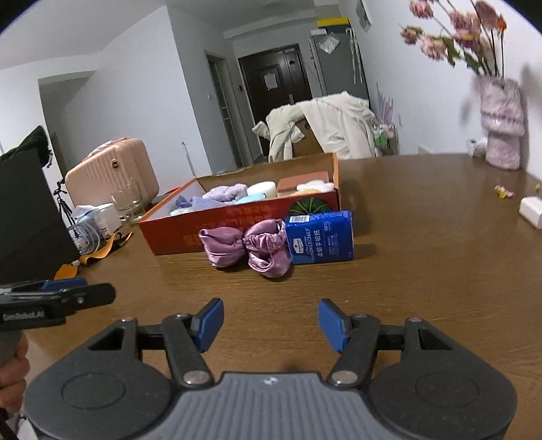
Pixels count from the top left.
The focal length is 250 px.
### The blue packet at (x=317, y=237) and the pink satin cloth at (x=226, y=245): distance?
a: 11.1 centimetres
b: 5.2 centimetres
a: 11.1 centimetres

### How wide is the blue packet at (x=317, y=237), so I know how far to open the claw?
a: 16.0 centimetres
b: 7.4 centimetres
b: 7.4 centimetres

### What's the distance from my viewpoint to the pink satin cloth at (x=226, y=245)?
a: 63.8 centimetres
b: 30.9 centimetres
b: 30.9 centimetres

